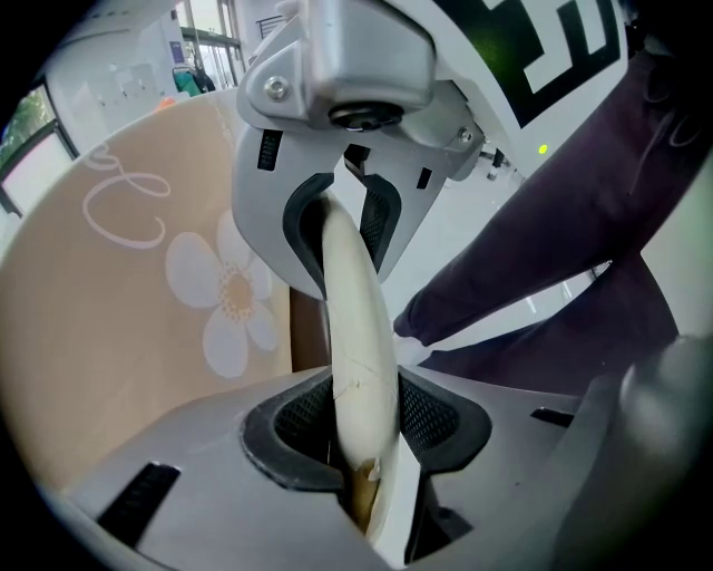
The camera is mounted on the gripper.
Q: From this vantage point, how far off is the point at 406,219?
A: The distance from the camera to the point at 406,219 is 88 mm.
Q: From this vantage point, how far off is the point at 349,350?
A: The distance from the camera to the point at 349,350 is 74 mm.
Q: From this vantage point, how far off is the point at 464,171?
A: The distance from the camera to the point at 464,171 is 71 mm.
